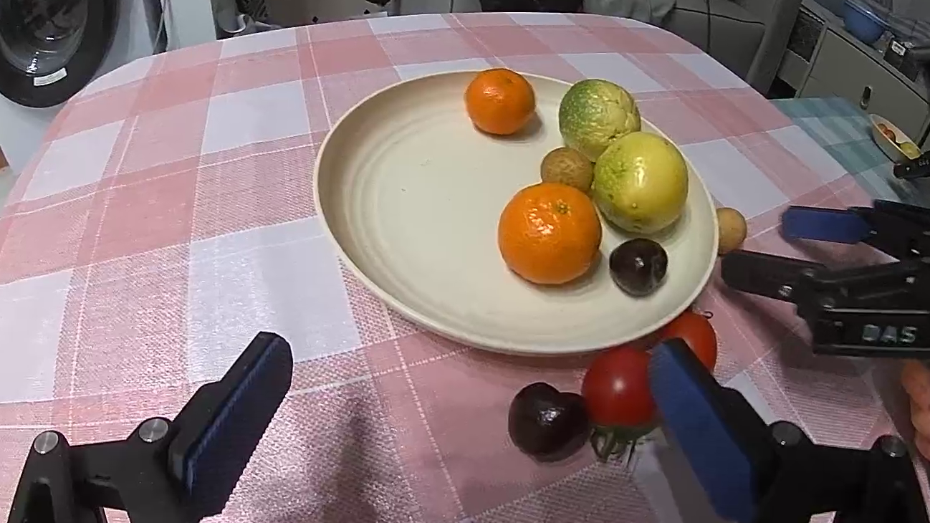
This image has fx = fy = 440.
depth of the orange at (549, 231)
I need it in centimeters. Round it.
Roughly 17 cm from the viewpoint.

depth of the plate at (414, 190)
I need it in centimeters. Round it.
Roughly 22 cm from the viewpoint.

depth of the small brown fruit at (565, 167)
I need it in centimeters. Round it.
Roughly 21 cm from the viewpoint.

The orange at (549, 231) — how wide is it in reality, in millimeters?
Best guess: 42 mm.

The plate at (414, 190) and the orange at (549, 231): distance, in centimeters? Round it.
roughly 8 cm

